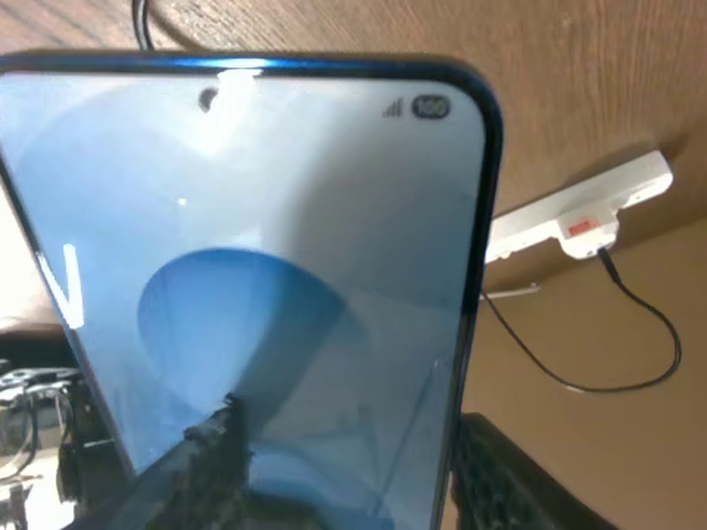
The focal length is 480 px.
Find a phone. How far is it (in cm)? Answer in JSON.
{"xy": [251, 193], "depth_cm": 6.6}
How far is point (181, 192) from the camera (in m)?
0.067
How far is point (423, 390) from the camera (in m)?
0.080
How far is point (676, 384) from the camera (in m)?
0.711
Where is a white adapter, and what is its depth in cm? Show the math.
Location: (572, 215)
Edge pixels: (567, 189), (594, 254)
Size in the image = √((594 − 567)² + (254 − 189)²) = 70 px
Actual size ≈ 6.4 cm
Distance from the camera = focal length × actual size / size in the image = 480 × 6.4 / 70 = 43.9 cm
